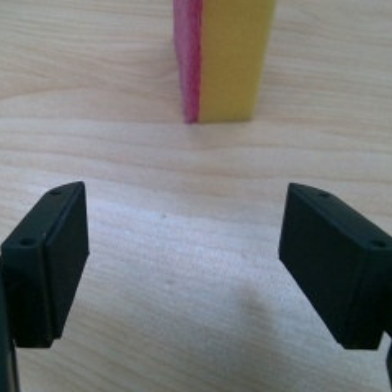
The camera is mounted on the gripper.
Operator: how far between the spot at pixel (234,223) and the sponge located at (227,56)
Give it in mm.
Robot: Roughly 64 millimeters in a straight line.
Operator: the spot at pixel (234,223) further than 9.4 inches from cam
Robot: No
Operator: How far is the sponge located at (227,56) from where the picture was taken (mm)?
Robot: The camera is 137 millimeters from the sponge located at (227,56).
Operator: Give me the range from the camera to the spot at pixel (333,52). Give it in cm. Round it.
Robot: The camera is 20 centimeters from the spot at pixel (333,52).
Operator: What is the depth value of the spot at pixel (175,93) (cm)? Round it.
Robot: 18 centimeters.
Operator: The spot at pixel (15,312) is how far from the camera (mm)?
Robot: About 65 millimeters from the camera.
